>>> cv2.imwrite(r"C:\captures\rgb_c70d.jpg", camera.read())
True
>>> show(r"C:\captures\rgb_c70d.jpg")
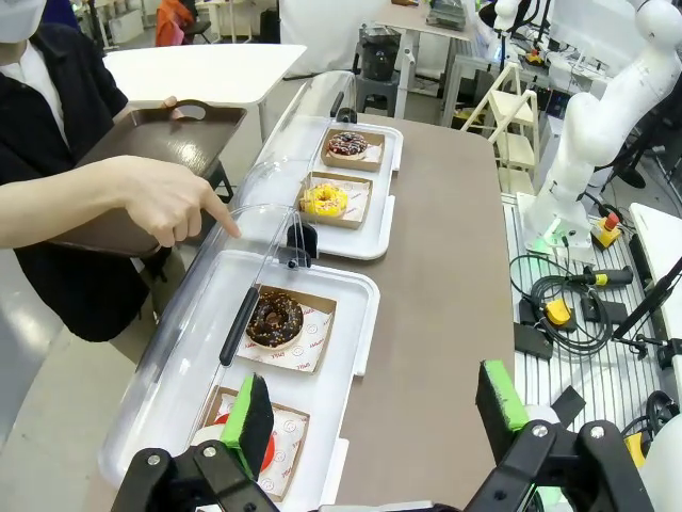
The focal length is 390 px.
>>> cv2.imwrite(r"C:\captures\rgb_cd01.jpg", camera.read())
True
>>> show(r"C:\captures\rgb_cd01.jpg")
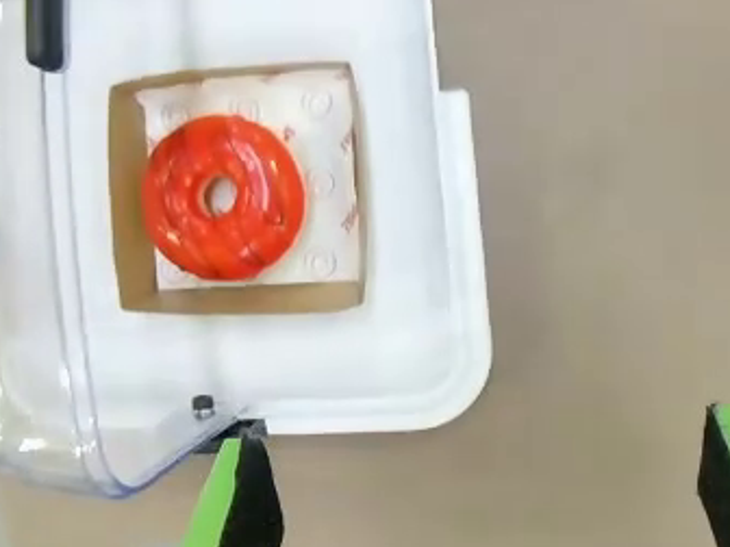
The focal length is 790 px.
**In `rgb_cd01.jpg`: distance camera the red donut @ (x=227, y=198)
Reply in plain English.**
It's roughly 16.9 in from the lens.

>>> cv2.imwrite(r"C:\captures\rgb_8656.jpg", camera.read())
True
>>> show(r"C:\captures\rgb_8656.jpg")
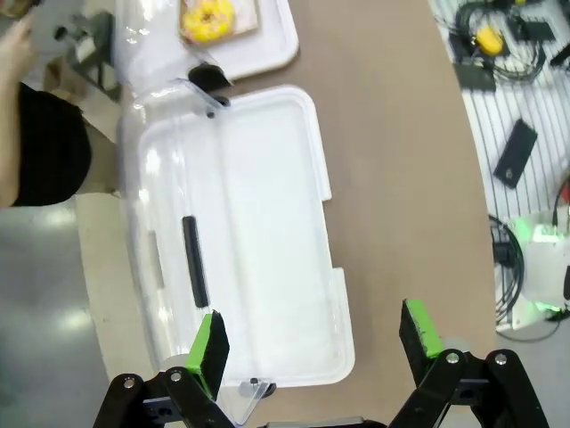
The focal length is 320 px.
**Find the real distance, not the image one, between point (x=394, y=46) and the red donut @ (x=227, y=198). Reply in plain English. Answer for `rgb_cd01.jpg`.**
They're about 4.9 in apart.

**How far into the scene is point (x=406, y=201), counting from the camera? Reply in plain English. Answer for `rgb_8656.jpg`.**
Roughly 18.2 in from the viewpoint.

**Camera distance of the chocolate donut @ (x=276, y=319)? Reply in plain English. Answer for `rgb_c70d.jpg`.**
Approximately 23.1 in.

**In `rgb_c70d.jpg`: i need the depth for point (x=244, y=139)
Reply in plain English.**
94.8 in or so.

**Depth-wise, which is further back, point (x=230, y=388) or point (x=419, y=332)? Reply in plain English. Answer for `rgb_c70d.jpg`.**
Point (x=419, y=332) is more distant.

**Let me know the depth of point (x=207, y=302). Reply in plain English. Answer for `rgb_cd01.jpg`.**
16.9 in.

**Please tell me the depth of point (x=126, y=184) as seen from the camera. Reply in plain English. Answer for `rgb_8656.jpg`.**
Roughly 20.1 in.

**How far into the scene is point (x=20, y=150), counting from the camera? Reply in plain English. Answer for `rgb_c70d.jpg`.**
The depth is 16.5 in.

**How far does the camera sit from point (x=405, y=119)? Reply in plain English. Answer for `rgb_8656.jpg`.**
Roughly 18.1 in from the viewpoint.

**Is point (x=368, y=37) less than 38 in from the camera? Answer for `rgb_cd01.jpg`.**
yes

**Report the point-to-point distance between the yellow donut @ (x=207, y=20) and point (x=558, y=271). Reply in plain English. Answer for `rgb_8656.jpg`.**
I'd say 29.7 in.

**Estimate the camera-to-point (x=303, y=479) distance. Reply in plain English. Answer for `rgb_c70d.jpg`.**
18.0 in or so.

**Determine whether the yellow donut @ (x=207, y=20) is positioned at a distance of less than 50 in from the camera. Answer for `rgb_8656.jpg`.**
yes

